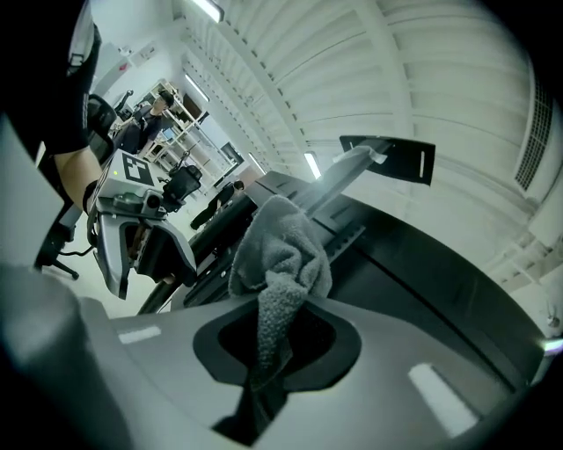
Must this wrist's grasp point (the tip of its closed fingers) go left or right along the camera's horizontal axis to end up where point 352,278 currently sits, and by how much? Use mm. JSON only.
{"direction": "right", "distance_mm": 122}

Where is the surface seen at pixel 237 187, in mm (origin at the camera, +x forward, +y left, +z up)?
(2899, 1007, 847)

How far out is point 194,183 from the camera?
6.987 ft

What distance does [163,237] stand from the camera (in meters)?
0.147

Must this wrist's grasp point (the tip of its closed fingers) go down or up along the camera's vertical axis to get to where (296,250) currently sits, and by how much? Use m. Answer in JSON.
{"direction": "up", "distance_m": 0.032}

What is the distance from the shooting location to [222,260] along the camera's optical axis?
25.3cm

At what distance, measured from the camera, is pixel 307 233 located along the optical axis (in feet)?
0.361

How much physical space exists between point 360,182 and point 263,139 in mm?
2765

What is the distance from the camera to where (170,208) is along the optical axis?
5.680 ft

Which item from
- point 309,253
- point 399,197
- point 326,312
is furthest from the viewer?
point 399,197

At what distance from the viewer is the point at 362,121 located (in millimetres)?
1074

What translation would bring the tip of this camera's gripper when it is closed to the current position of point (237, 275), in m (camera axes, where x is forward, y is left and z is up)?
(0.005, 0.033, 0.007)

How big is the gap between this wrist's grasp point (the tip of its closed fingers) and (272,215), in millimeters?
61

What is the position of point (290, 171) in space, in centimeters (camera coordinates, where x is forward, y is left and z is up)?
(370.0, -25.5, 153.6)

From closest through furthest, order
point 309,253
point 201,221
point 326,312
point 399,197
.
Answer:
point 326,312
point 309,253
point 399,197
point 201,221

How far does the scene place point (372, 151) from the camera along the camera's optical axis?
207mm

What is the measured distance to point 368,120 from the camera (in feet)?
3.339

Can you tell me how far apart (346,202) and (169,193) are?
274.8 centimetres

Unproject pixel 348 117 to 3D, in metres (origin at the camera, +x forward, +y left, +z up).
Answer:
(1.164, -0.754, 1.213)

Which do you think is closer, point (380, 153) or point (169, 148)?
point (380, 153)

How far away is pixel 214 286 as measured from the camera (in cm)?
21.0

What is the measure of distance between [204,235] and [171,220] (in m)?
2.849

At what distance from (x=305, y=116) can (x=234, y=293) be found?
231.9 cm

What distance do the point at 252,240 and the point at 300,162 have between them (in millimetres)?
3103

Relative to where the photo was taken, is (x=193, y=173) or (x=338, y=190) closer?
(x=338, y=190)

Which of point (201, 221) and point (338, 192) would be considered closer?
point (338, 192)

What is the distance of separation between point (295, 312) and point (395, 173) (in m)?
0.389
